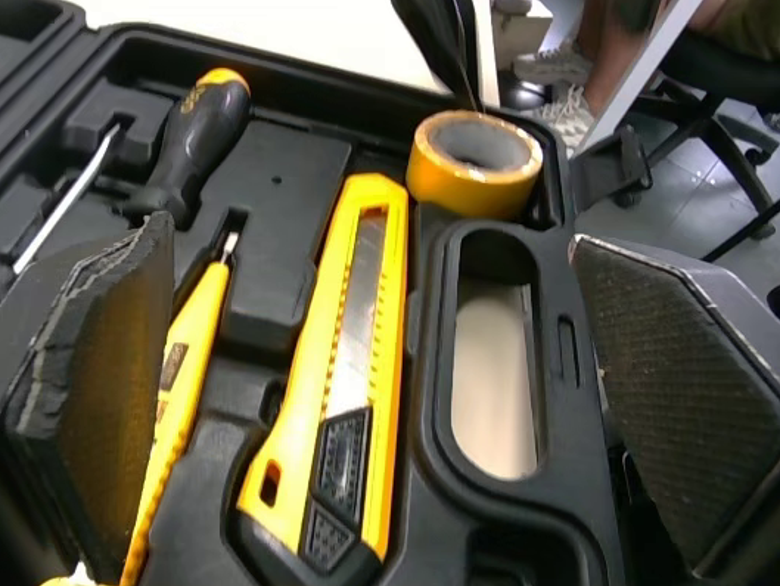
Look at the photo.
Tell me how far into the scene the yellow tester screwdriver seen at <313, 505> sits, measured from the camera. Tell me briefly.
I'd say 13.4 centimeters.
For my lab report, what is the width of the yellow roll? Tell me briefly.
4.6 centimeters or so.
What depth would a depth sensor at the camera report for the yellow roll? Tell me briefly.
Roughly 22.3 centimeters.
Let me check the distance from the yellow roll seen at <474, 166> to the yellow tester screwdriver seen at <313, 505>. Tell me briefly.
Looks like 14.4 centimeters.
